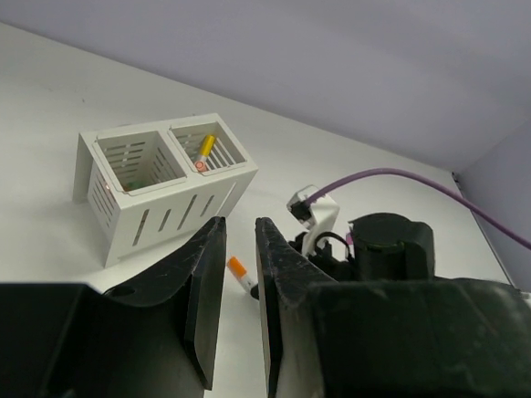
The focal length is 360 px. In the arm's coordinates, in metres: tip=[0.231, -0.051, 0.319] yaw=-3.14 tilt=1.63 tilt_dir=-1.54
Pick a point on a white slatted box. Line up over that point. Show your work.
White slatted box: pixel (173, 206)
Going straight down, the gripper lands at: (124, 391)
Gap right in the picture ≈ 0.001 m
Gap up in the picture ≈ 0.171 m
Picture right, in the arm's axes = (cos(yaw), sin(yaw)) = (cos(-3.14), sin(-3.14)) = (-1.000, -0.002)
Picture up, in the arm's axes = (-sin(yaw), cos(yaw)) = (0.002, -1.000)
Move = gap right · picture right + gap up · picture up = 0.001 · (-1.000, -0.002) + 0.171 · (0.002, -1.000) = (-0.001, -0.171) m
New position = tip + move = (0.231, -0.051) + (-0.001, -0.171) = (0.230, -0.222) m
Length of the move = √((-0.001)² + (-0.171)²) = 0.171 m
Already lined up (within 0.02 m)? 0.171 ≥ 0.02, so no
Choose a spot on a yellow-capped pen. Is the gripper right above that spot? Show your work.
Yellow-capped pen: pixel (204, 148)
Going straight down, the gripper lands at: (124, 391)
Gap right in the picture ≈ 0.028 m
Gap up in the picture ≈ 0.283 m
Picture right, in the arm's axes = (cos(yaw), sin(yaw)) = (cos(-3.14), sin(-3.14)) = (-1.000, -0.002)
Picture up, in the arm's axes = (-sin(yaw), cos(yaw)) = (0.002, -1.000)
Move = gap right · picture right + gap up · picture up = 0.028 · (-1.000, -0.002) + 0.283 · (0.002, -1.000) = (-0.027, -0.283) m
New position = tip + move = (0.231, -0.051) + (-0.027, -0.283) = (0.204, -0.334) m
Length of the move = √((-0.027)² + (-0.283)²) = 0.284 m
Lined up (within 0.02 m)? 0.284 ≥ 0.02, so no
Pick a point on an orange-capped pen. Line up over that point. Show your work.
Orange-capped pen: pixel (239, 273)
Going straight down, the gripper lands at: (124, 391)
Gap right in the picture ≈ 0.121 m
Gap up in the picture ≈ 0.160 m
Picture right, in the arm's axes = (cos(yaw), sin(yaw)) = (cos(-3.14), sin(-3.14)) = (-1.000, -0.002)
Picture up, in the arm's axes = (-sin(yaw), cos(yaw)) = (0.002, -1.000)
Move = gap right · picture right + gap up · picture up = 0.121 · (-1.000, -0.002) + 0.160 · (0.002, -1.000) = (-0.121, -0.160) m
New position = tip + move = (0.231, -0.051) + (-0.121, -0.160) = (0.110, -0.211) m
Length of the move = √((-0.121)² + (-0.160)²) = 0.201 m
Already lined up (within 0.02 m)? 0.201 ≥ 0.02, so no
